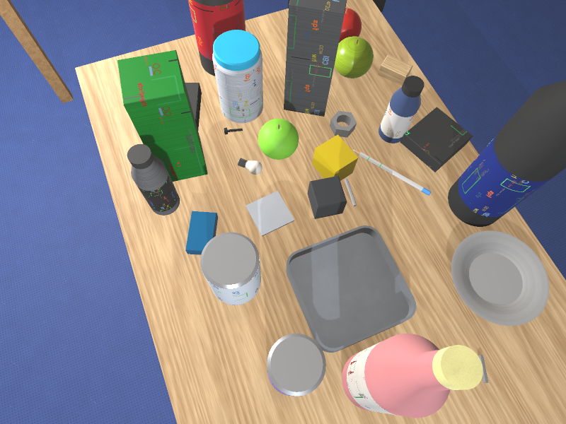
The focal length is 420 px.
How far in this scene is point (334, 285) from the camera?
623mm

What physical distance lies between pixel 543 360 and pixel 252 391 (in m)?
0.41

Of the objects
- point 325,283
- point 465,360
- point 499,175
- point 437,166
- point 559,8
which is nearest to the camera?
point 465,360

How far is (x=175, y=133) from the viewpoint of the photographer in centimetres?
57.2

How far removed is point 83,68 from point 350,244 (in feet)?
1.90

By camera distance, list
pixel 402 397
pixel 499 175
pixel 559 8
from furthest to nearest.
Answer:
pixel 559 8, pixel 499 175, pixel 402 397

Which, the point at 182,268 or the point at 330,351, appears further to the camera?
the point at 182,268

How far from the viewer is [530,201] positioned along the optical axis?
1.66 metres

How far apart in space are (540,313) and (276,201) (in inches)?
16.46

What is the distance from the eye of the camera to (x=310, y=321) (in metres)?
0.58

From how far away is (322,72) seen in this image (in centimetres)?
64.7

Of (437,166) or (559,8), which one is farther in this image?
(559,8)

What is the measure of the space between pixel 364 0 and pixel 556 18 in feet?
5.77

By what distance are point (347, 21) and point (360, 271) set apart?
452 mm

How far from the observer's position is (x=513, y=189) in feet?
1.81

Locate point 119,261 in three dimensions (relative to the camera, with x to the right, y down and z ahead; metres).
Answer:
(-0.587, 0.177, 1.513)

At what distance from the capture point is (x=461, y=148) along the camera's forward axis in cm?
72.1

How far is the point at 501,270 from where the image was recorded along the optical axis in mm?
638

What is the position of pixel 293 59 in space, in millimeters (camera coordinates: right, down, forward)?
(15, -231, 633)

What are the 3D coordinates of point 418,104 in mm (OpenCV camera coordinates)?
(208, -166, 645)

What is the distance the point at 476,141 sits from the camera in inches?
69.42

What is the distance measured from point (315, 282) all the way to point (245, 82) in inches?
12.57
